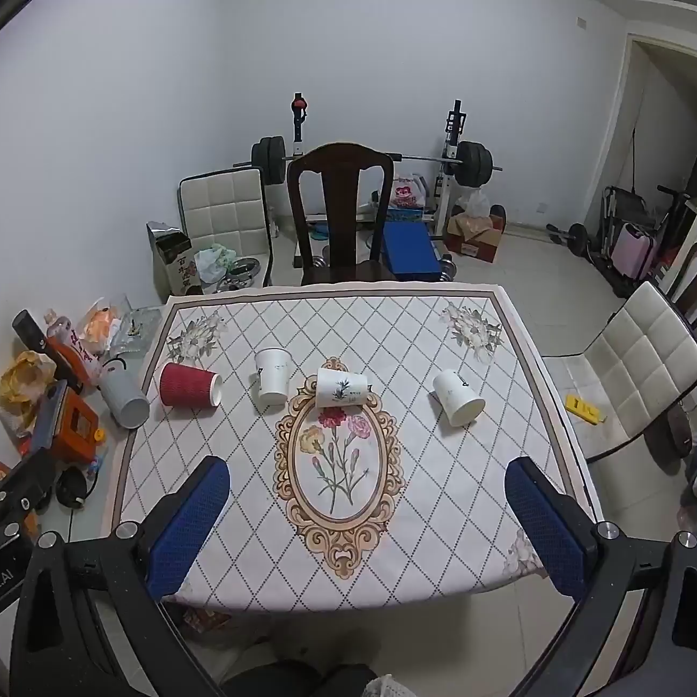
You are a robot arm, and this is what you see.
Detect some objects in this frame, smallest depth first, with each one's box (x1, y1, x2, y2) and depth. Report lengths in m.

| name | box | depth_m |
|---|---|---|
| red paper cup | [159, 363, 223, 409] | 0.523 |
| white paper cup | [433, 370, 485, 427] | 0.531 |
| white paper cup | [316, 368, 369, 407] | 0.547 |
| white paper cup | [255, 347, 291, 405] | 0.569 |
| yellow object | [565, 394, 601, 425] | 0.956 |
| cardboard box | [147, 221, 202, 296] | 1.011 |
| dark wooden chair | [287, 143, 396, 285] | 1.098 |
| white cushioned chair | [178, 168, 273, 286] | 1.251 |
| barbell | [233, 136, 503, 188] | 1.708 |
| pink suitcase | [611, 223, 656, 280] | 1.910 |
| cardboard box | [444, 216, 502, 263] | 2.098 |
| barbell | [546, 223, 589, 257] | 2.366 |

